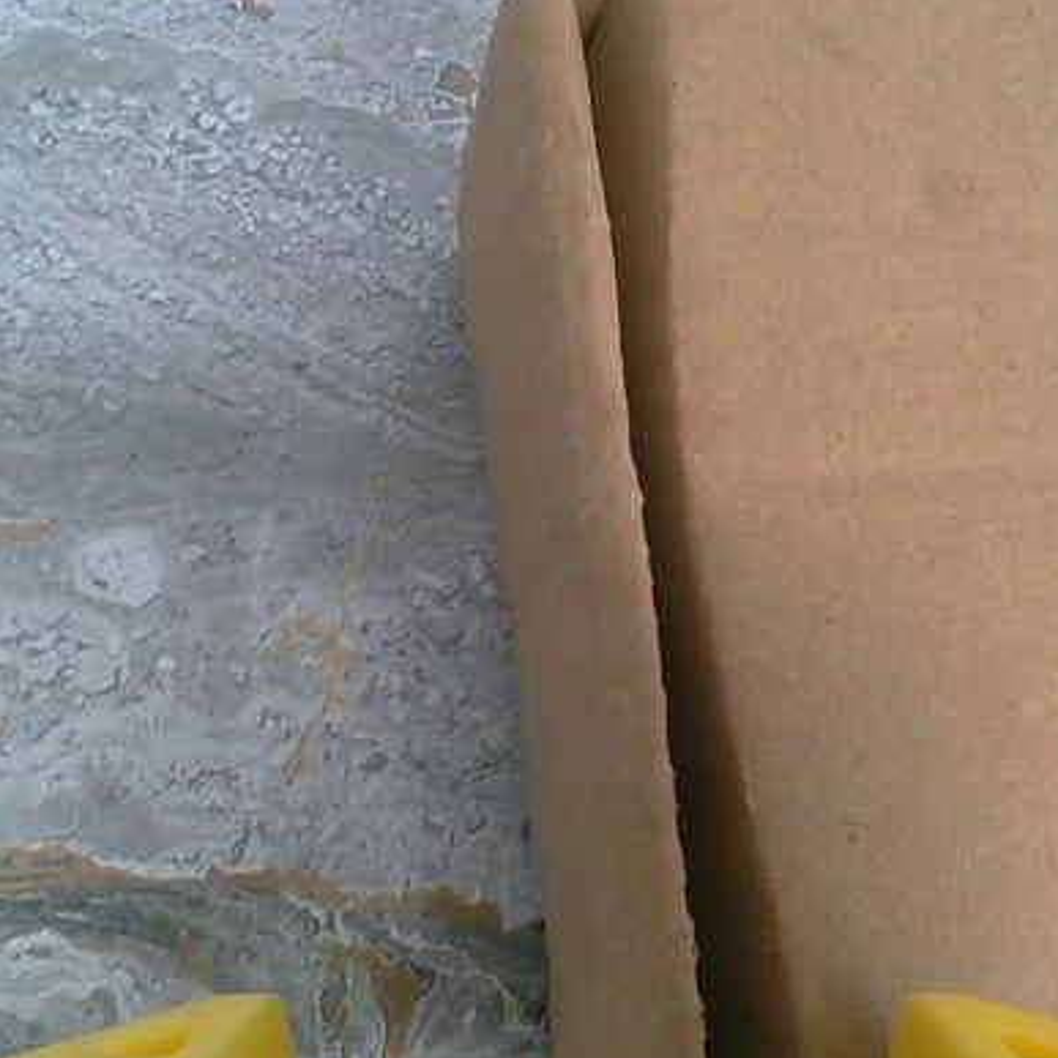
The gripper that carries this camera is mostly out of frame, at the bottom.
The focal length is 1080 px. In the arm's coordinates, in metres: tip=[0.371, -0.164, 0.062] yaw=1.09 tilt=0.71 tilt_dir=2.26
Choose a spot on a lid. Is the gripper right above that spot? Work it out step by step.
Lid: at (1001, 542)
Spot straight below the gripper: (475, 994)
Error right in the image ≈ 0.046 m
Error up in the image ≈ 0.051 m
Image right, in the arm's axes = (cos(yaw), sin(yaw)) = (cos(1.09), sin(1.09)) = (0.462, 0.887)
Image up, in the arm's axes = (-sin(yaw), cos(yaw)) = (-0.887, 0.462)
Move = error right * image right + error up * image up = 0.046 * (0.462, 0.887) + 0.051 * (-0.887, 0.462) = (-0.024, 0.064) m
New position = tip + move = (0.371, -0.164) + (-0.024, 0.064) = (0.347, -0.100) m
Length of the move = sqrt((-0.024)^2 + 0.064^2) = 0.068 m
Lined up (within 0.02 m)? 0.068 >= 0.02, so no
